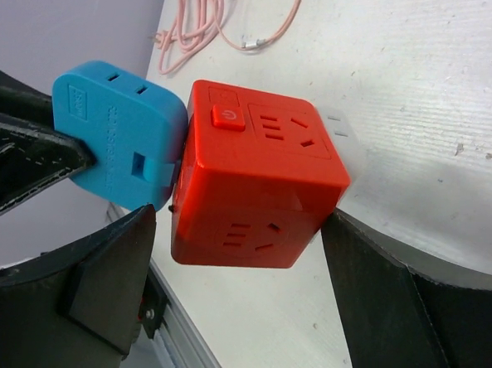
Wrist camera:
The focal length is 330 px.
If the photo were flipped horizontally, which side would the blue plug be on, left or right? right
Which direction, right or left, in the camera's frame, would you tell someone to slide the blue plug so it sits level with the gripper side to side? right
